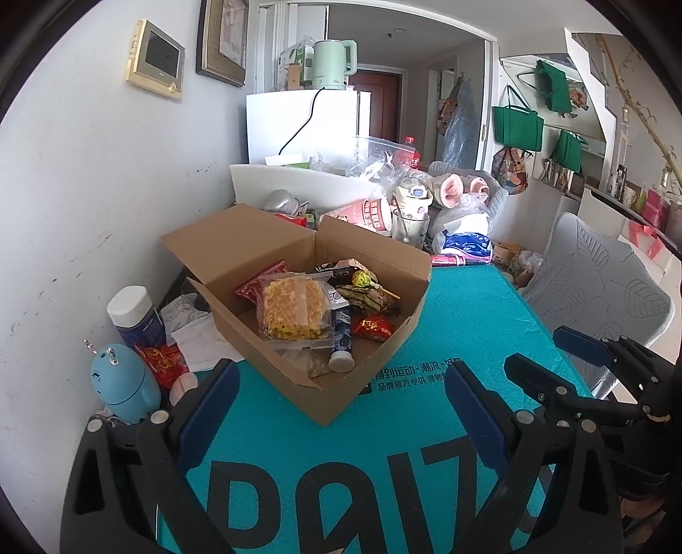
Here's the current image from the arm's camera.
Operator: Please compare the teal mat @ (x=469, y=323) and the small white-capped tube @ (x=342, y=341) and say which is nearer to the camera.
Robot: The small white-capped tube, by the look of it.
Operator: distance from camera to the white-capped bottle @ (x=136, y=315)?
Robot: Close to 29.5 centimeters.
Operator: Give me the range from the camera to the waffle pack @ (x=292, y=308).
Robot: Roughly 32.8 centimeters.
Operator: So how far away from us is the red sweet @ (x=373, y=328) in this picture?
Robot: The camera is 37.1 centimeters from the red sweet @ (x=373, y=328).
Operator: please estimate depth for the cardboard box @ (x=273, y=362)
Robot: The depth is 21.0 centimeters.
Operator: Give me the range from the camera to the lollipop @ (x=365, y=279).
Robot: 38.9 centimeters.
